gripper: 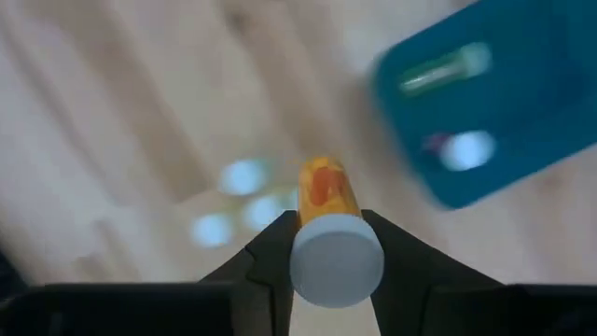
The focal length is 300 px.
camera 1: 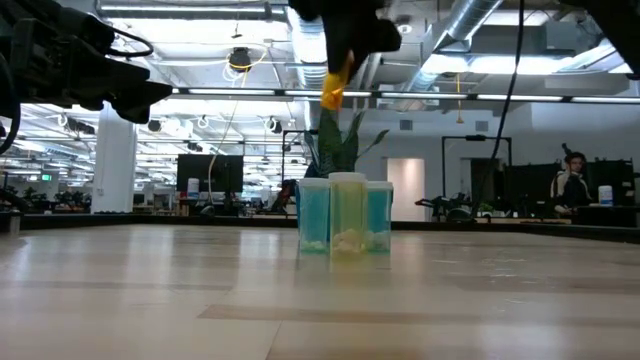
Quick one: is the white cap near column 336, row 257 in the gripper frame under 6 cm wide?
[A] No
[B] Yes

B

